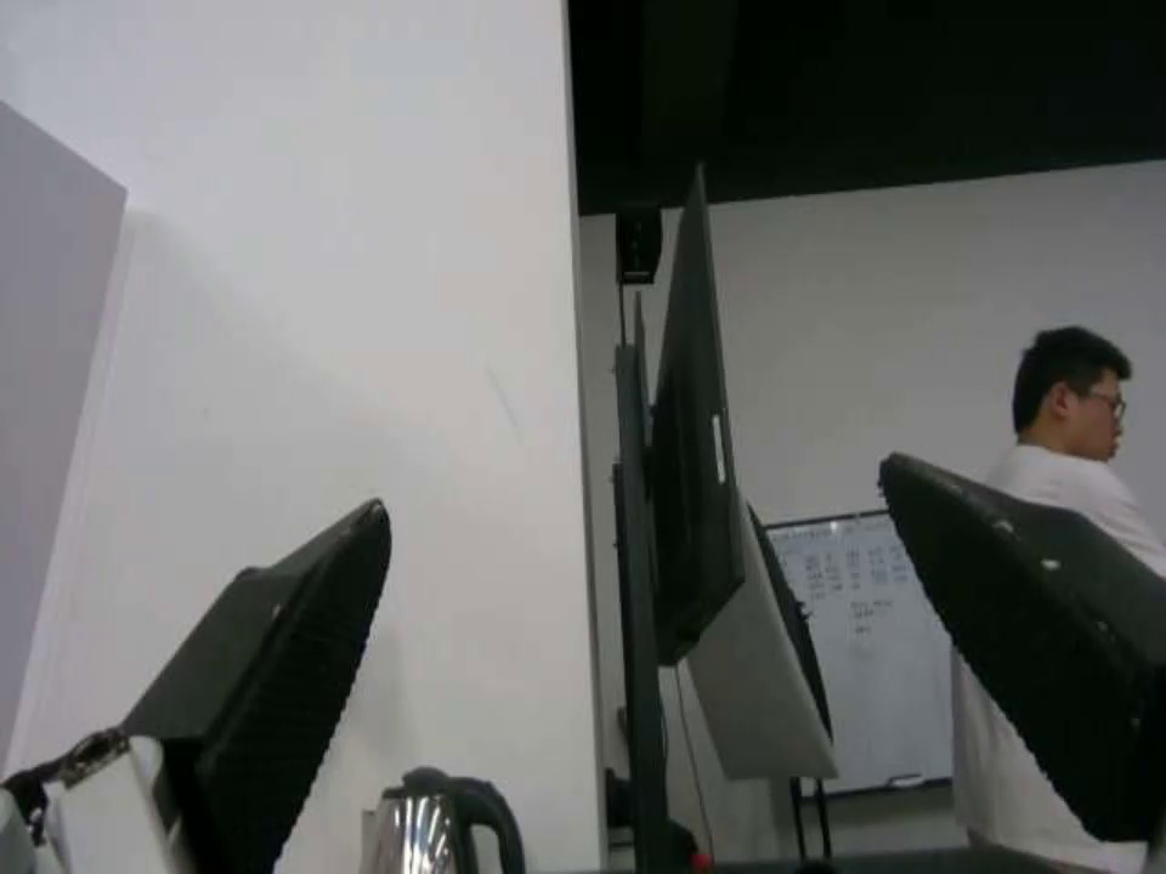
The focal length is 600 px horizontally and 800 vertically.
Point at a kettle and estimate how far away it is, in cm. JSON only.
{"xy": [423, 821], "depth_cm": 73.2}
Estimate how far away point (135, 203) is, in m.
1.159
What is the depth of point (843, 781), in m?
2.484
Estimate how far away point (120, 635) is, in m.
0.948
